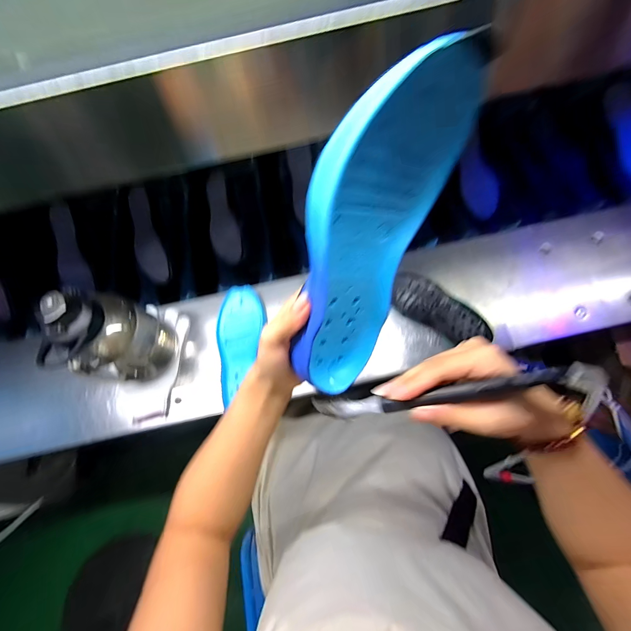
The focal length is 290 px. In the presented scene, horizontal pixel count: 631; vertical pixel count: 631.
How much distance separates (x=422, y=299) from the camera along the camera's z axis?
55.6 cm

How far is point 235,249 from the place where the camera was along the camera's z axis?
0.660 m

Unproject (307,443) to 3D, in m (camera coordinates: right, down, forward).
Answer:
(-0.014, 0.236, 0.539)

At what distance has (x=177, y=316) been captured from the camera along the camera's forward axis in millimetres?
609

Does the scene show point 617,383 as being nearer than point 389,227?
No

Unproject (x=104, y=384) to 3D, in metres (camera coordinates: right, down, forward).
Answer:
(-0.404, 0.133, 0.561)

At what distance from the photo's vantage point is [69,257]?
675 mm

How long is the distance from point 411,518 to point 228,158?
0.666 meters

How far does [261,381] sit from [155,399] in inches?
14.57

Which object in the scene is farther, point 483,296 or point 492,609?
point 483,296

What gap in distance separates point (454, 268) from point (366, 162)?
0.435 meters

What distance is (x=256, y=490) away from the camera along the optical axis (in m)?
0.500

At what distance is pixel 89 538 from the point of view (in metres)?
1.027

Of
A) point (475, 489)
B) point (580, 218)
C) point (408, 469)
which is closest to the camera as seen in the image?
point (408, 469)

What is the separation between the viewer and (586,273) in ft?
1.923

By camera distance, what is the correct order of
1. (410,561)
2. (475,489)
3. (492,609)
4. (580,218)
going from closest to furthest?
1. (492,609)
2. (410,561)
3. (475,489)
4. (580,218)

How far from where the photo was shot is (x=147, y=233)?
0.682m

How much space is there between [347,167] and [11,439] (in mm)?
787

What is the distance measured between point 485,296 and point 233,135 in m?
0.558

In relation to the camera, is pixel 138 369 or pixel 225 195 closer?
pixel 138 369

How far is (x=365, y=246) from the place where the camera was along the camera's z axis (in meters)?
0.231

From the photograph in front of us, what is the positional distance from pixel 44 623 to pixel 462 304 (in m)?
1.487

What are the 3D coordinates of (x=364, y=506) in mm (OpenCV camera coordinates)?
(64, 250, 384)
